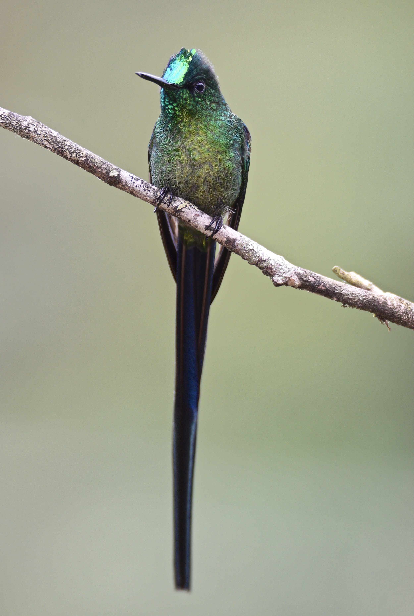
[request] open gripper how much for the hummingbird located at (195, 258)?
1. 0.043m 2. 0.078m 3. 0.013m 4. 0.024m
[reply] 4
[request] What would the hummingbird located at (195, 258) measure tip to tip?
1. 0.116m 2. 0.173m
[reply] 2
